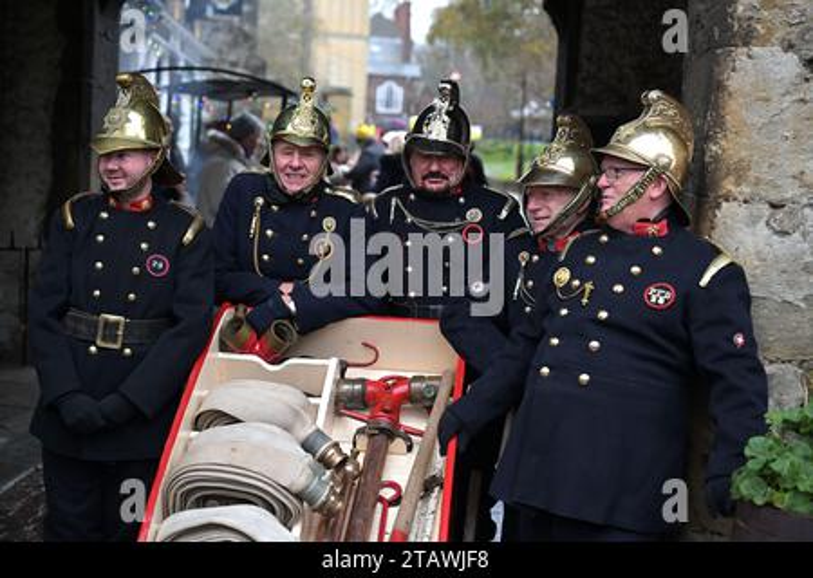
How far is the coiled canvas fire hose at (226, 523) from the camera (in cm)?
312.8
